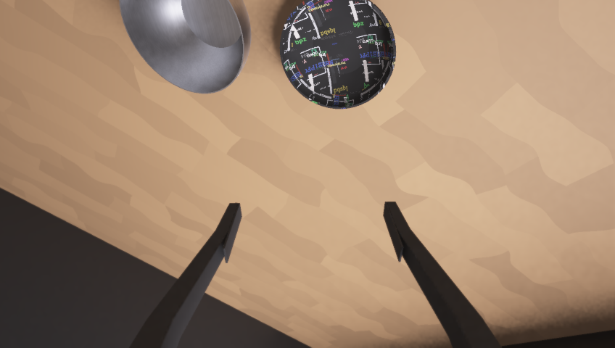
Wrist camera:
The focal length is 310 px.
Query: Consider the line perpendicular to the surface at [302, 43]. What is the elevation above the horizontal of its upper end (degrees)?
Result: 59°.
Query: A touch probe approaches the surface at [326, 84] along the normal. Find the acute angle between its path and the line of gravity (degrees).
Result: 34°.
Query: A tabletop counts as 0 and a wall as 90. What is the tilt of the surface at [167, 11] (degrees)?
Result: 55°.
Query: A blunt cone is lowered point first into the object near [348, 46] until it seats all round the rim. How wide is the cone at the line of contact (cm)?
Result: 10 cm.
